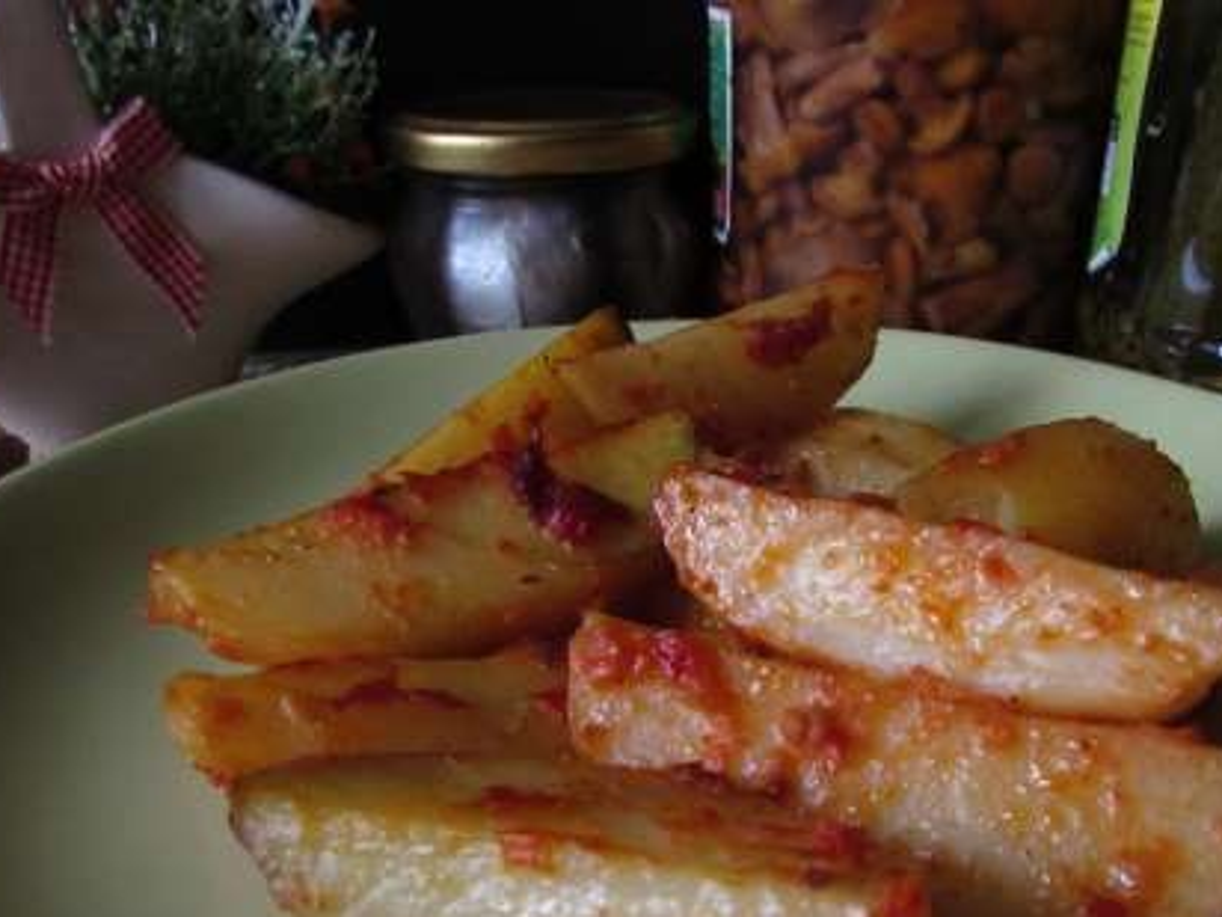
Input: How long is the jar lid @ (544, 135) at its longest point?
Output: 2.5 in
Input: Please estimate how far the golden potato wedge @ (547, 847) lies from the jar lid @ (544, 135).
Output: 8.7 in
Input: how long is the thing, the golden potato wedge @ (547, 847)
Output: 3.2 in
